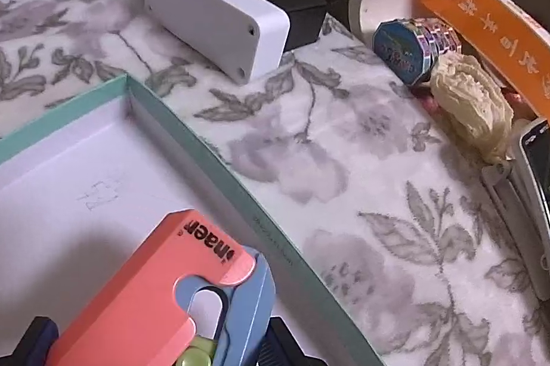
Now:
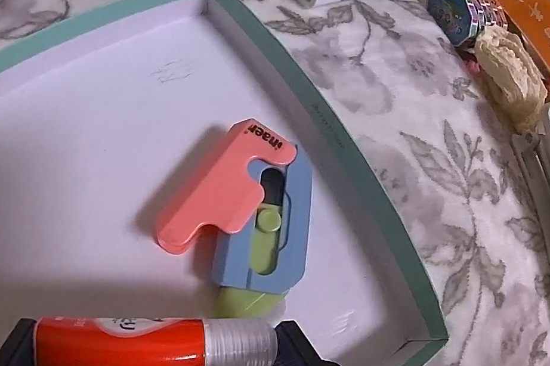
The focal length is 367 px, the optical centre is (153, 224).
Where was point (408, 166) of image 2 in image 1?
[370, 251]
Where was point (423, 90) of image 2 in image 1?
[380, 153]
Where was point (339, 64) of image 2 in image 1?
[284, 147]
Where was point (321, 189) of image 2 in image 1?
[274, 306]
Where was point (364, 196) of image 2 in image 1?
[320, 311]
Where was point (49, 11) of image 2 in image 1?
out of view
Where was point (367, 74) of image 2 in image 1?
[316, 152]
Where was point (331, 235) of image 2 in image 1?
hidden
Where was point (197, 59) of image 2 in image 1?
[124, 175]
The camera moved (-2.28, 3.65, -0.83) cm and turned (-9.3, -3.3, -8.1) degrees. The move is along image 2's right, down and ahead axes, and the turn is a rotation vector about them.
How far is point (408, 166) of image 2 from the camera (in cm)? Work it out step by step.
In image 1: (370, 251)
Lens distortion: too large to triangulate
Estimated depth ≈ 16.8 cm
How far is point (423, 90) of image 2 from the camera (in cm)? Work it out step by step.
In image 1: (380, 153)
Lens distortion: too large to triangulate
Estimated depth ≈ 18.2 cm
